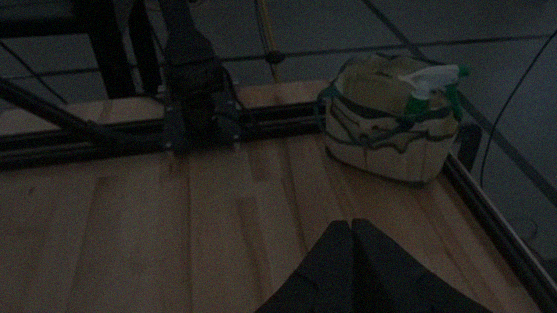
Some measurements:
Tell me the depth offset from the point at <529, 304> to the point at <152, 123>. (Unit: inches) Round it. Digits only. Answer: 11
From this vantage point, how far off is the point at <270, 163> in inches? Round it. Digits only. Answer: 26
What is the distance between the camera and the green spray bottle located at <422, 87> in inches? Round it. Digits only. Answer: 21
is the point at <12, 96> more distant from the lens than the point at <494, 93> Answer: No.
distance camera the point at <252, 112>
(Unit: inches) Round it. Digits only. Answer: 29
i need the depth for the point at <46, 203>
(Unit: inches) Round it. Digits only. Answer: 24
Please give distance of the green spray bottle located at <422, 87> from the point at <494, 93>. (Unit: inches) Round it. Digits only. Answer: 88
